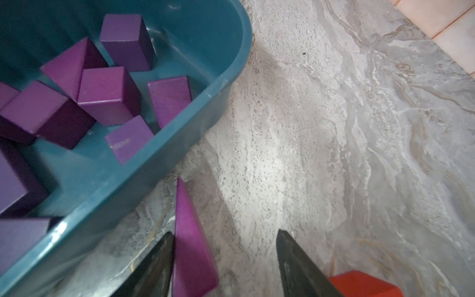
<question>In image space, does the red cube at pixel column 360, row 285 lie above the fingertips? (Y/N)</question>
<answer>N</answer>
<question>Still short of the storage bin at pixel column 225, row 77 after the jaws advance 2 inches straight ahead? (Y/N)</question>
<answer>N</answer>
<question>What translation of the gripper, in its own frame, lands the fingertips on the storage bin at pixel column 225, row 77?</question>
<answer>0.1 inches to the left / 3.1 inches up / 1.0 inches forward</answer>
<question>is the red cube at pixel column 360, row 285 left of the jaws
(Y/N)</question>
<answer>N</answer>
